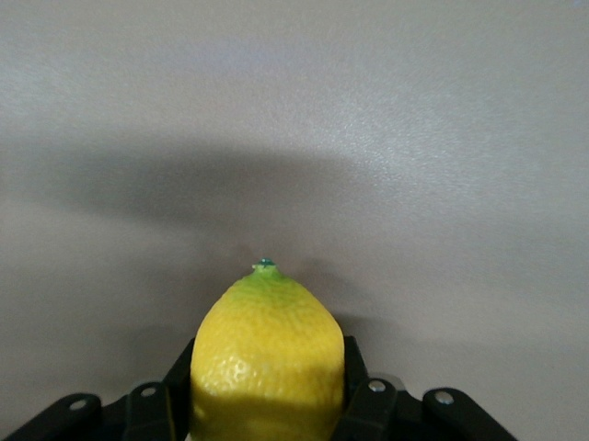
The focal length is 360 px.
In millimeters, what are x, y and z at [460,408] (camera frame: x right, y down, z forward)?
(46, 53, 100)

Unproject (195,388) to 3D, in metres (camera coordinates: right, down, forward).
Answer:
(-0.033, 0.054, 0.114)

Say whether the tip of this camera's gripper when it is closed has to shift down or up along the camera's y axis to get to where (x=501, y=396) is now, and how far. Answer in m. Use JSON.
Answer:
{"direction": "down", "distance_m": 0.024}

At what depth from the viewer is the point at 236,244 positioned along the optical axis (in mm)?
161

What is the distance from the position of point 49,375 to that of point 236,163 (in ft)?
0.459

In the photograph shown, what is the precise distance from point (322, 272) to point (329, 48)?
0.316 ft

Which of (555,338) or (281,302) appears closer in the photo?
(281,302)

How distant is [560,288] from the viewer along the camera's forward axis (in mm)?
161

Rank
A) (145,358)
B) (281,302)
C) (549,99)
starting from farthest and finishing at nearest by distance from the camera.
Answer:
(145,358), (549,99), (281,302)

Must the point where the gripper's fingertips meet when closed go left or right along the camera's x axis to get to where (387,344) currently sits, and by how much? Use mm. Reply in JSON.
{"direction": "right", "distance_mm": 54}

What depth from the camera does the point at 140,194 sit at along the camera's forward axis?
0.518ft

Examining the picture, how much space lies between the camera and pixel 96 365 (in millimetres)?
172

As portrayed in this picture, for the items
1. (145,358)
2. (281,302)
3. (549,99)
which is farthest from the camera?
(145,358)

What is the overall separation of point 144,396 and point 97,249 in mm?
80

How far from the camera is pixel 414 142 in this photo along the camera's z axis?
15.2 cm

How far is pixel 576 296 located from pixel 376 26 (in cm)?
15.0

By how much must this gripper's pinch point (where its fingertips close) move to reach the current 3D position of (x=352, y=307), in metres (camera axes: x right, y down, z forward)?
(0.036, -0.020, 0.000)

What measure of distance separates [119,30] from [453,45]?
13.9cm

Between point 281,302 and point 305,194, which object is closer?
point 281,302

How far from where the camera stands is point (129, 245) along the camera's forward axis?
0.162 metres

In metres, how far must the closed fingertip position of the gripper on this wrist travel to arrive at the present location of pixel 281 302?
0.053

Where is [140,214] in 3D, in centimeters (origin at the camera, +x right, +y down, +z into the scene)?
(-7.0, -0.3, 15.9)

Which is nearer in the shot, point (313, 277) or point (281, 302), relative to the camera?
point (281, 302)

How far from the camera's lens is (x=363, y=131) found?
0.498 ft

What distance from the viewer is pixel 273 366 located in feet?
0.352

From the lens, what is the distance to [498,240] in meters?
0.158

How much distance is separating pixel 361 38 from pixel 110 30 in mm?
104
